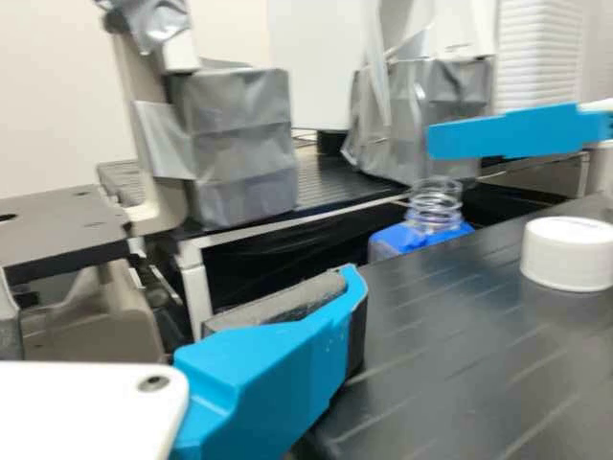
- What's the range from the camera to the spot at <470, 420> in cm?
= 13.1
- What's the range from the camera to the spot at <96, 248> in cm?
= 23.3
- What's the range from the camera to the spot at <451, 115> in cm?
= 39.0
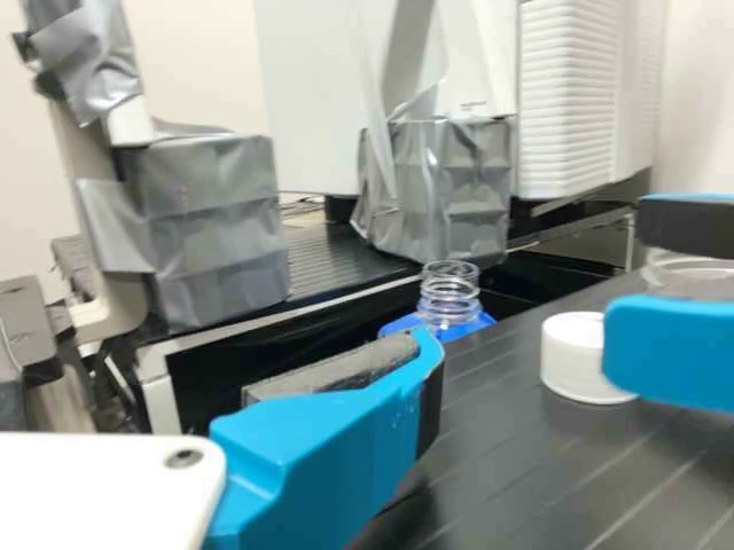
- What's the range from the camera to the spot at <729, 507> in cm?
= 14.9
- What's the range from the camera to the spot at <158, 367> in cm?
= 30.7
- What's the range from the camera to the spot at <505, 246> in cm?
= 43.7
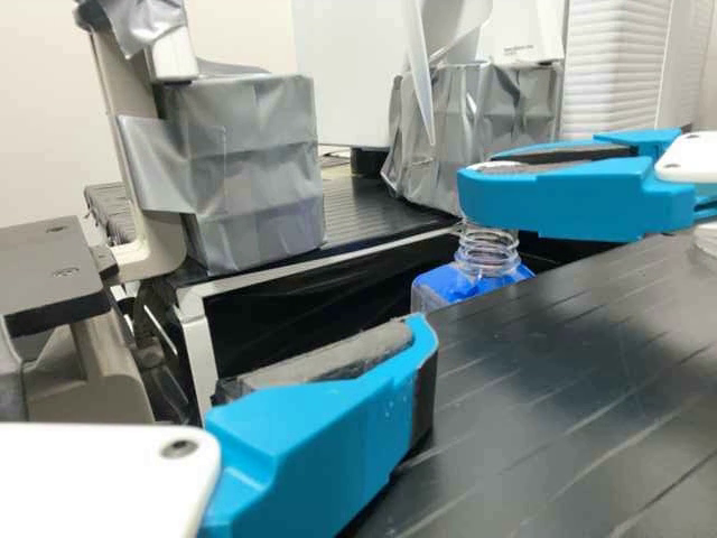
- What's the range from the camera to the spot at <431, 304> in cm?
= 31.5
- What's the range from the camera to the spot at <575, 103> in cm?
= 41.8
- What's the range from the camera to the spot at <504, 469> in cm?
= 14.2
